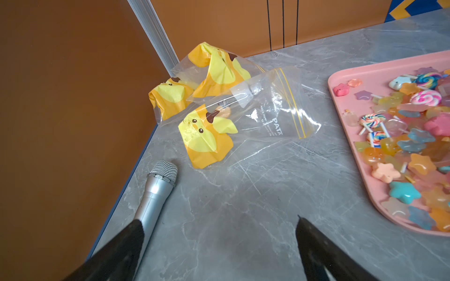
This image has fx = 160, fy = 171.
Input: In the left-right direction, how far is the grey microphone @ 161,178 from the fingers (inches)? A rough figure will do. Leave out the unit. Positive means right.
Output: -4
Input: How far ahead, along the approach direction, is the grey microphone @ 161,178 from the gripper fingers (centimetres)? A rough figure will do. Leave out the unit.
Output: 13
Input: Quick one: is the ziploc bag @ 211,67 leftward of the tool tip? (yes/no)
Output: yes
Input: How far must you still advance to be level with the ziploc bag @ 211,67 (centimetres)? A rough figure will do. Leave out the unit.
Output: 19
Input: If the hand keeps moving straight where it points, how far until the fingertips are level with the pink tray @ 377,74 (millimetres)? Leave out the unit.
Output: 242
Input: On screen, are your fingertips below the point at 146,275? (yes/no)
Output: no
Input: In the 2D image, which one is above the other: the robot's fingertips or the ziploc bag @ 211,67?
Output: the ziploc bag @ 211,67
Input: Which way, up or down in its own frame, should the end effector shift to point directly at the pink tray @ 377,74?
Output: up
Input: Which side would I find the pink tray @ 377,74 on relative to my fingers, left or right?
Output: right
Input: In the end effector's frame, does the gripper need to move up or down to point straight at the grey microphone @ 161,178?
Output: down
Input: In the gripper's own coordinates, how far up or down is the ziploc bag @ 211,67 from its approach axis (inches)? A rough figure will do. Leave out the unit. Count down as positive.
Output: -3
